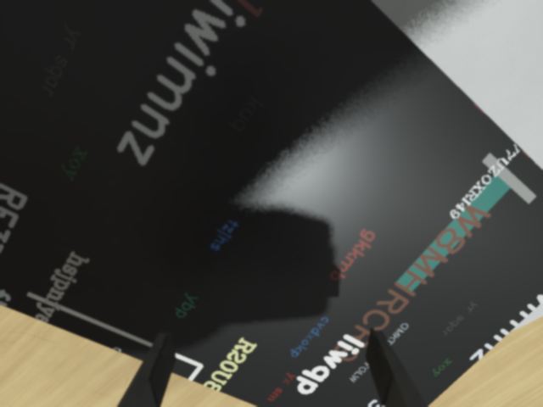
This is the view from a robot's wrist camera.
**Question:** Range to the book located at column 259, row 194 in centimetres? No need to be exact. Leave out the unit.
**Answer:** 10

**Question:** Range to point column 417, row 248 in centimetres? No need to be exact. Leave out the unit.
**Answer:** 11

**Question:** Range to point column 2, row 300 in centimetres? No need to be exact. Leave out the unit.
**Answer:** 10

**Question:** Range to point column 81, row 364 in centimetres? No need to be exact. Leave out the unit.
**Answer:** 14

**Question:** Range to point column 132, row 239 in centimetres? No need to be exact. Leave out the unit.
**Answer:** 10

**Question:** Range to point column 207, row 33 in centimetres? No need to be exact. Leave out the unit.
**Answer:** 8

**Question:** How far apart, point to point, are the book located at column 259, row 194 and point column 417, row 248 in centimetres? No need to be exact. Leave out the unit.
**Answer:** 7

